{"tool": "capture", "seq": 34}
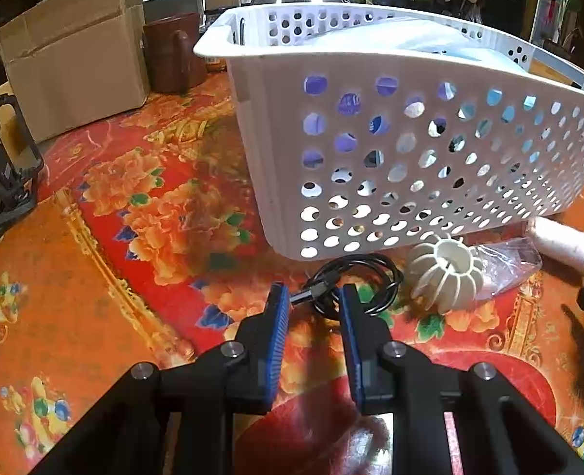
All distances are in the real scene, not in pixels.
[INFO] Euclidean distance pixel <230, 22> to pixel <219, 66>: 33.0 centimetres
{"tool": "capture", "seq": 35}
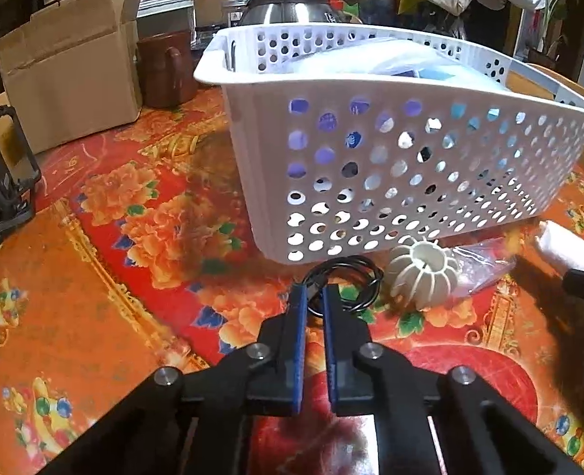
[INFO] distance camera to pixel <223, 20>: 44.5 centimetres
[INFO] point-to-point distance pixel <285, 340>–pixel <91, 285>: 16.9 centimetres
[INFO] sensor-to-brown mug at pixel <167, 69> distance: 34.3 centimetres
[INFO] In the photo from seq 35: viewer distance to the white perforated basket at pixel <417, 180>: 13.5 centimetres
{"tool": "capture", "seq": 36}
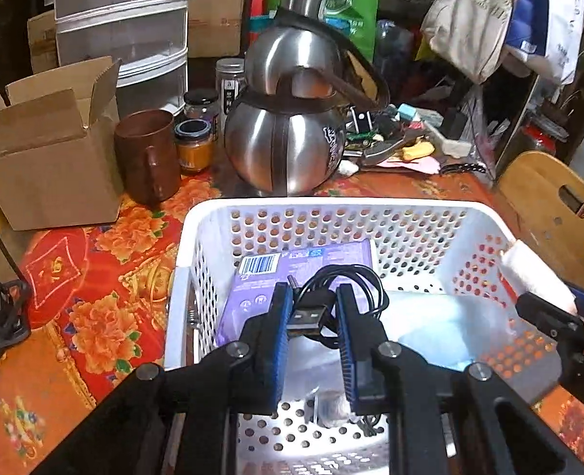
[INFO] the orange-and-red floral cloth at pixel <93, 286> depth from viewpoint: 29.7 centimetres
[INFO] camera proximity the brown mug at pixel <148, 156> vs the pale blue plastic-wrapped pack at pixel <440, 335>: the pale blue plastic-wrapped pack
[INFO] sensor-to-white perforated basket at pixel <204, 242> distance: 23.2 centimetres
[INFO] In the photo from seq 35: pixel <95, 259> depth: 19.4 centimetres
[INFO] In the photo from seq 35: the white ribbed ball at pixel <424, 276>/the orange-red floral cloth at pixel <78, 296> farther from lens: the orange-red floral cloth
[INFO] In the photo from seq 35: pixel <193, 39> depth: 43.8 centimetres
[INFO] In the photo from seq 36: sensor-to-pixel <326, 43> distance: 28.4 centimetres
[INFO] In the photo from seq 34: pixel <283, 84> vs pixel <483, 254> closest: pixel <283, 84>
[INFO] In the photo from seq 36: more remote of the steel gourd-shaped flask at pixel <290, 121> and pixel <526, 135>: pixel <526, 135>
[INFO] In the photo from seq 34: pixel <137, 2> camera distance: 27.2 centimetres
